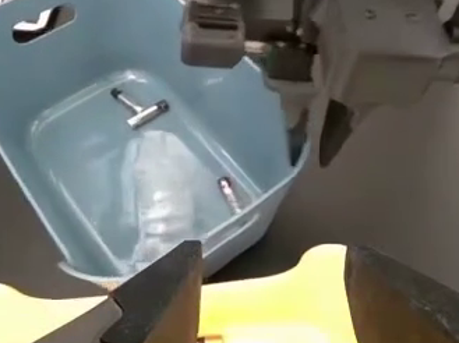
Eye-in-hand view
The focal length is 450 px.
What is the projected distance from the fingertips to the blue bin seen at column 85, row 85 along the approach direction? 0.386 metres
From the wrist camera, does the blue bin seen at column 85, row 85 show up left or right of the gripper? Left
